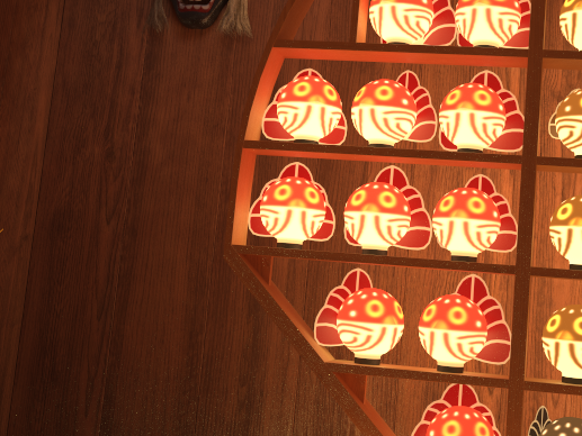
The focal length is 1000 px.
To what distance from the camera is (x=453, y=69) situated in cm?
264

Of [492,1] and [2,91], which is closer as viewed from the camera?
[492,1]

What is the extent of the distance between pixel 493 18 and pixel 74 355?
153 centimetres

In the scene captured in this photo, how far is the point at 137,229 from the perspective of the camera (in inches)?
111

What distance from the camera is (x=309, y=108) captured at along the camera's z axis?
6.78 feet

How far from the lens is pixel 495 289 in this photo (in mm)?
2564

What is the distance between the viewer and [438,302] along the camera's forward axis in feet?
6.54

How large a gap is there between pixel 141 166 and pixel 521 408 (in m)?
1.36

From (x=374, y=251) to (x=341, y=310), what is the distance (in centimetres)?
14

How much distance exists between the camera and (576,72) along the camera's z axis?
2.55 meters

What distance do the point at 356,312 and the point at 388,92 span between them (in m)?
0.45

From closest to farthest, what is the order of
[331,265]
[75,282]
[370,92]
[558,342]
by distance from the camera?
1. [558,342]
2. [370,92]
3. [331,265]
4. [75,282]

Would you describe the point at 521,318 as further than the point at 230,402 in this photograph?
No

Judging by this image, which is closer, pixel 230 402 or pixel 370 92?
pixel 370 92

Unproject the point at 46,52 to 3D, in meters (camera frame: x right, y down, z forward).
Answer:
(-0.69, -0.47, 2.88)

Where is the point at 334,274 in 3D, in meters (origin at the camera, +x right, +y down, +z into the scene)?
(0.12, 0.15, 2.68)

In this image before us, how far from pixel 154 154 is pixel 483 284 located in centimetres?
114

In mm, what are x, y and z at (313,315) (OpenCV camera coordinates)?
(62, 257, 2680)

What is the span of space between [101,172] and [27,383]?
0.61 m

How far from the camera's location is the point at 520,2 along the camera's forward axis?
209 cm

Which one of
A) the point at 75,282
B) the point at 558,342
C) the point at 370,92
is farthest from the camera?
the point at 75,282

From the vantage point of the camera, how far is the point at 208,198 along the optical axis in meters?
2.78

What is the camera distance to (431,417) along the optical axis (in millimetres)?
2079
